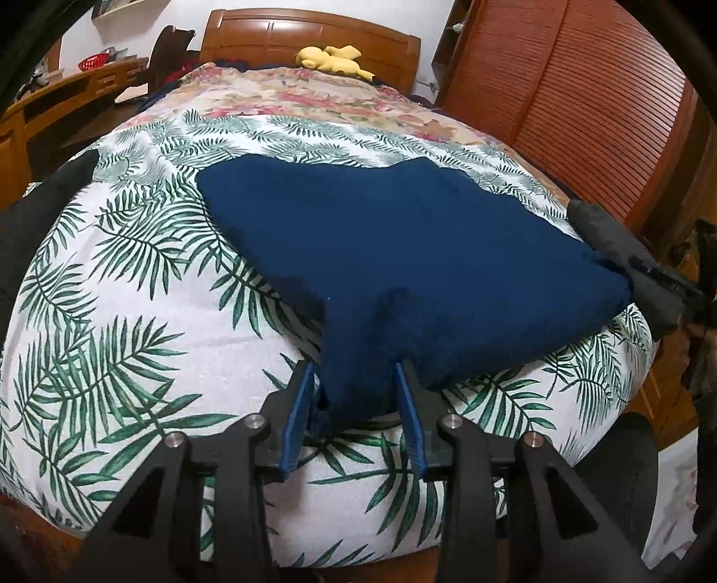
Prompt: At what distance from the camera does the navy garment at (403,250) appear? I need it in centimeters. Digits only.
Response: 19.7

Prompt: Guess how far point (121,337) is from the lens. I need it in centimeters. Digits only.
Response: 12.0

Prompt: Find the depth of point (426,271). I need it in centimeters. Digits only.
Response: 18.3

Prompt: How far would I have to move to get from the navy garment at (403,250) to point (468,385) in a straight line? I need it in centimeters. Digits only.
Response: 10.5

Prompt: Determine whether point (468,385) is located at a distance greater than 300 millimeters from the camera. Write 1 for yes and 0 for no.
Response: 0

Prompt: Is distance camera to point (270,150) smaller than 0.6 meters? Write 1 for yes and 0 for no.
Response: 1

